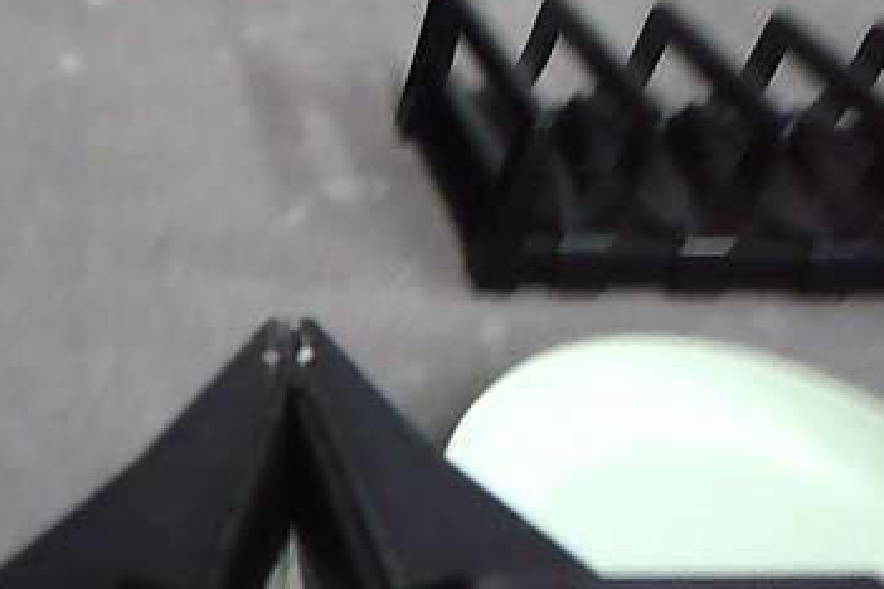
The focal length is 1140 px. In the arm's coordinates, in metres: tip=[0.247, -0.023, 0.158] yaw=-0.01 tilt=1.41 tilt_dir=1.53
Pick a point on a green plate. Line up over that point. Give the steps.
Green plate: at (724, 466)
Spot straight below the gripper: below the picture
Gap right in the picture ≈ 0.165 m
Gap up in the picture ≈ 0.155 m
Picture right, in the arm's axes = (cos(yaw), sin(yaw)) = (cos(-0.01), sin(-0.01)) = (1.000, -0.010)
Picture up, in the arm's axes = (-sin(yaw), cos(yaw)) = (0.010, 1.000)
Move = gap right * picture right + gap up * picture up = 0.165 * (1.000, -0.010) + 0.155 * (0.010, 1.000) = (0.167, 0.153) m
Goal = tip + move = (0.247, -0.023) + (0.167, 0.153) = (0.414, 0.130) m
Length of the move = sqrt(0.167^2 + 0.153^2) = 0.226 m
Already lined up (within 0.02 m)? 0.226 >= 0.02, so no
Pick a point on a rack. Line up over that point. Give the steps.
Rack: at (724, 164)
Spot straight below the gripper: below the picture
Gap right in the picture ≈ 0.200 m
Gap up in the picture ≈ 0.288 m
Picture right, in the arm's axes = (cos(yaw), sin(yaw)) = (cos(-0.01), sin(-0.01)) = (1.000, -0.010)
Picture up, in the arm's axes = (-sin(yaw), cos(yaw)) = (0.010, 1.000)
Move = gap right * picture right + gap up * picture up = 0.200 * (1.000, -0.010) + 0.288 * (0.010, 1.000) = (0.203, 0.286) m
Goal = tip + move = (0.247, -0.023) + (0.203, 0.286) = (0.450, 0.263) m
Length of the move = sqrt(0.203^2 + 0.286^2) = 0.351 m
Already lined up (within 0.02 m)? 0.351 >= 0.02, so no
